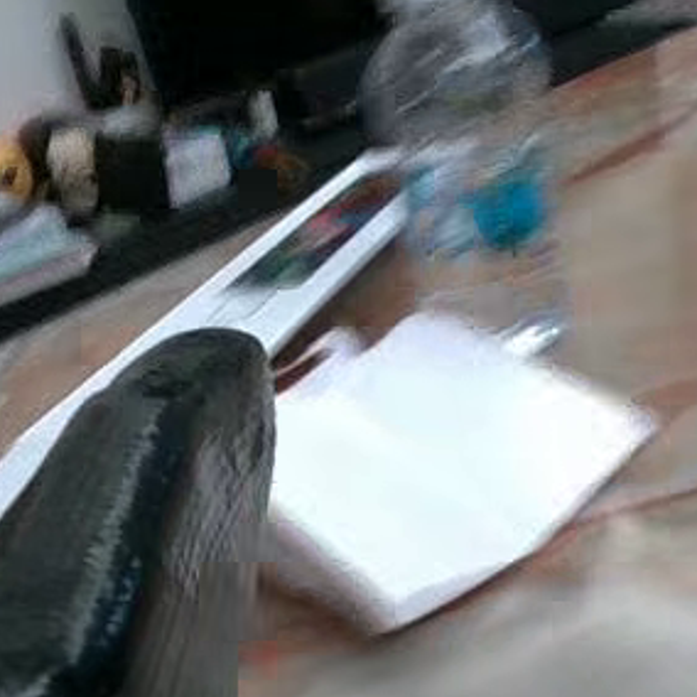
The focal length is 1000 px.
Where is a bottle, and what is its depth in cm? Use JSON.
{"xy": [460, 74], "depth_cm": 29.5}
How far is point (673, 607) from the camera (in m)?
0.226
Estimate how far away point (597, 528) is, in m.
0.256
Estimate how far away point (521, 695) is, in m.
0.213
